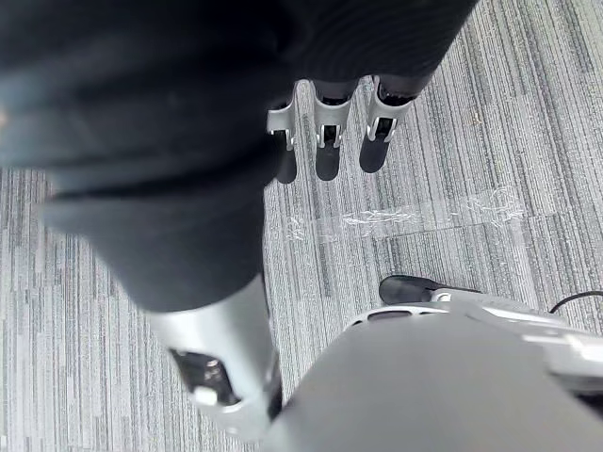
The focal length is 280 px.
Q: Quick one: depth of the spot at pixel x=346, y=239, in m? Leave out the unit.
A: 0.614
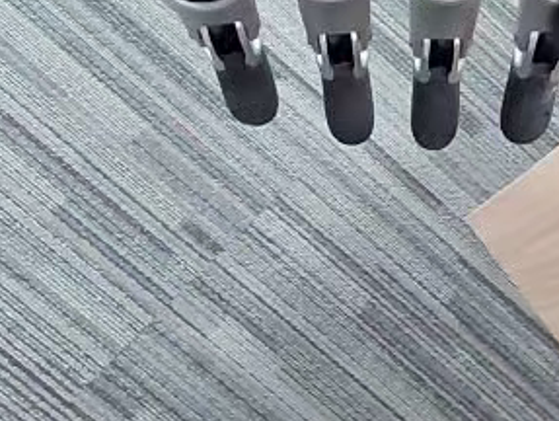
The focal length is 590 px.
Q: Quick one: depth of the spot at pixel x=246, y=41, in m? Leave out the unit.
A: 0.147
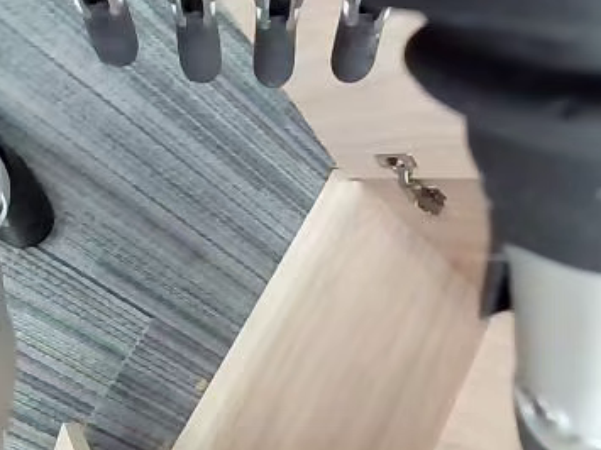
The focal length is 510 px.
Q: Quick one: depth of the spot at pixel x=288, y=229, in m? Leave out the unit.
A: 0.735
